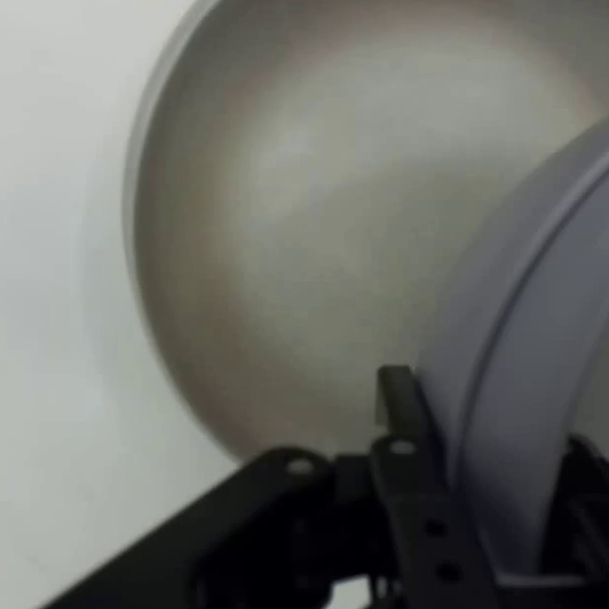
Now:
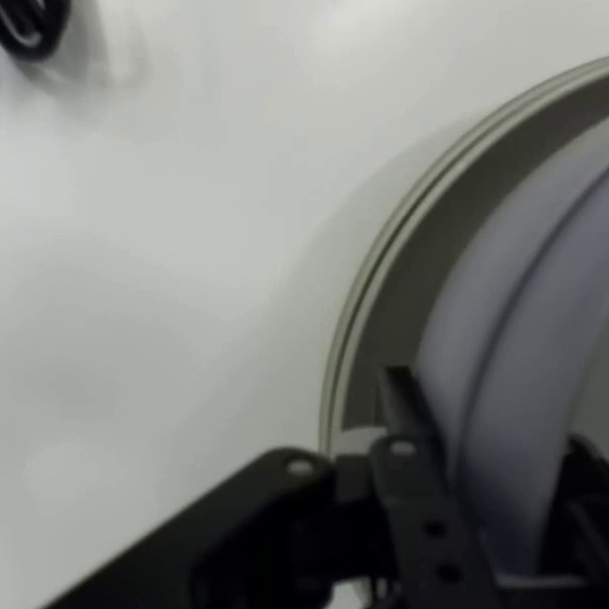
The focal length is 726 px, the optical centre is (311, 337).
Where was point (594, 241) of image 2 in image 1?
moved
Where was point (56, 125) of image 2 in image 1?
out of view
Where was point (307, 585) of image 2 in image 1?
on the gripper
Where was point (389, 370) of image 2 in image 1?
on the gripper
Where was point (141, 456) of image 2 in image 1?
out of view
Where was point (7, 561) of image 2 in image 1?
out of view
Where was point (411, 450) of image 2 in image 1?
on the gripper
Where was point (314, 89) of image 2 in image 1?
out of view
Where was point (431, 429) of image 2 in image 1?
on the gripper
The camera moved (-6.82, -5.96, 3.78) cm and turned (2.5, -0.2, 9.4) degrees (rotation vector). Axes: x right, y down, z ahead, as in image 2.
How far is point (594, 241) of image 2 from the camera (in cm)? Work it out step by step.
Match in image 1: it moved, so can't triangulate
Depth by eye: about 11.9 cm
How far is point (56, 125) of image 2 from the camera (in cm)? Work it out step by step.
Match in image 1: out of view, so can't triangulate
Depth by eye: about 21.6 cm
